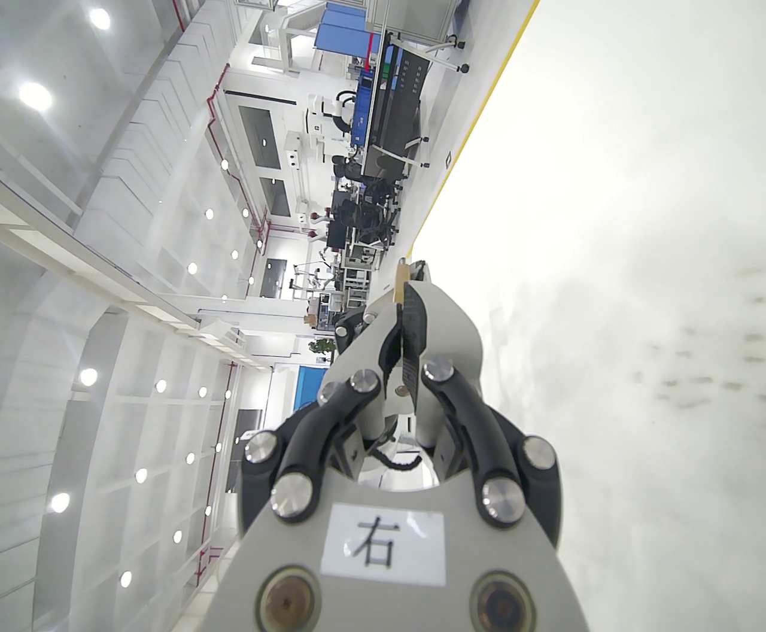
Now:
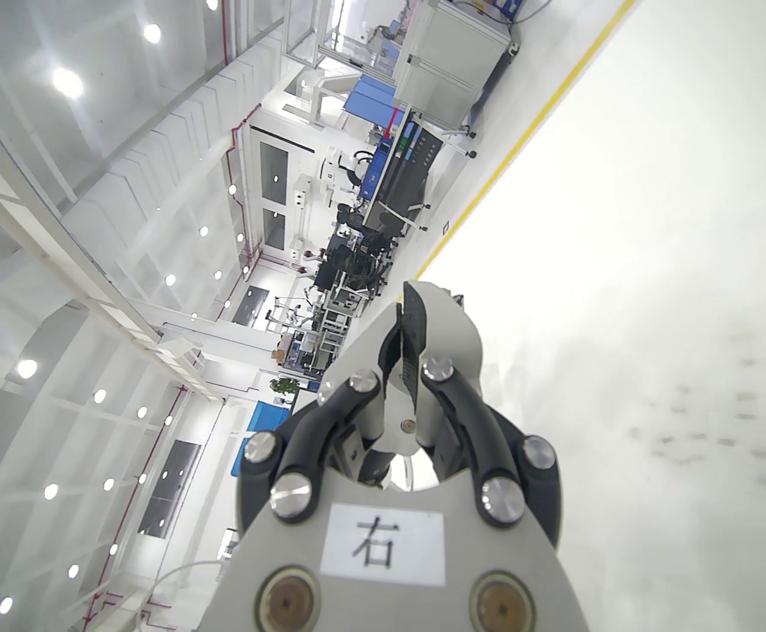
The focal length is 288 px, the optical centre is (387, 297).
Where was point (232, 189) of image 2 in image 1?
[224, 164]
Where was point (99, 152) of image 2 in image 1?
[87, 158]
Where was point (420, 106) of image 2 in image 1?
[396, 25]
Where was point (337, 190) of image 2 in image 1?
[328, 141]
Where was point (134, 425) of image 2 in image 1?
[199, 404]
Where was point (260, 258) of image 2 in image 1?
[269, 229]
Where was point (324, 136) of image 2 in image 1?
[302, 83]
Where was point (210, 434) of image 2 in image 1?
[268, 399]
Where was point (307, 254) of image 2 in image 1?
[314, 215]
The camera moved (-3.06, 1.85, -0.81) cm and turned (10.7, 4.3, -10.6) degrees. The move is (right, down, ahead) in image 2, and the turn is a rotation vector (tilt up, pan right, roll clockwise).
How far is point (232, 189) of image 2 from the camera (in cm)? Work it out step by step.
In image 1: (224, 164)
Lens distortion: small
Without the rotation = (224, 164) rotated by (-10.7, -4.3, 10.6) degrees = (230, 193)
Parallax in y = 193 - 189 = 4 px, too small to triangulate
Depth by eye: about 512.8 cm
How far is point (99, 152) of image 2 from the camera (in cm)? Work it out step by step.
In image 1: (87, 158)
Lens distortion: too large to triangulate
Depth by eye: about 266.8 cm
